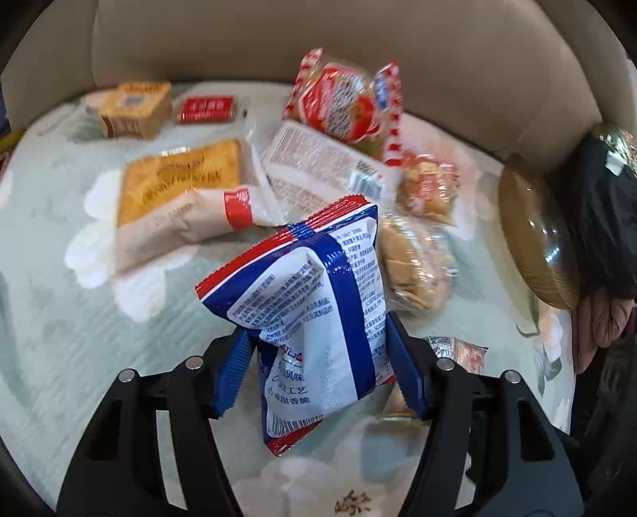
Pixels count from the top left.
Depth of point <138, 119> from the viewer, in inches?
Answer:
approximately 6.1 inches
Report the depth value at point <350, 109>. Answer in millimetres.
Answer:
approximately 179 millimetres
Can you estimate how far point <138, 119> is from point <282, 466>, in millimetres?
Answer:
approximately 313 millimetres
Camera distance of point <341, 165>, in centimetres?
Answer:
approximately 19.4 centimetres
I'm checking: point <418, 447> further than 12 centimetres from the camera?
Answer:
yes
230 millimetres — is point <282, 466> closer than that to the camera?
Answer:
yes
